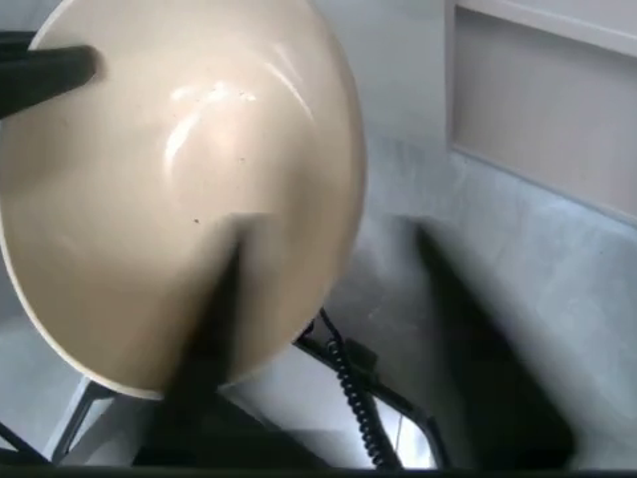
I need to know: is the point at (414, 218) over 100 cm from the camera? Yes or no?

No.

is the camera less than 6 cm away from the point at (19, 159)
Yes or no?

No.

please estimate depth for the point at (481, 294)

66.2 cm.

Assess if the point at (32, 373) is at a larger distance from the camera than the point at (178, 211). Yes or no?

Yes.

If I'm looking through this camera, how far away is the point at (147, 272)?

15.9 cm.

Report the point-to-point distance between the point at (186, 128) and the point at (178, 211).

3.1 cm.

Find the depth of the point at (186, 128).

15.9 cm.

